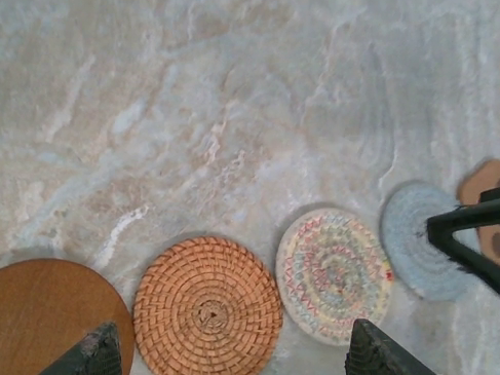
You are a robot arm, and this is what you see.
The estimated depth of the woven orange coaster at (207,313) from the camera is 28.0 cm.
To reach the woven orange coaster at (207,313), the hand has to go left.
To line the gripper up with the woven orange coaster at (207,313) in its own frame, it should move 1.6 cm to the left and 12.3 cm down.
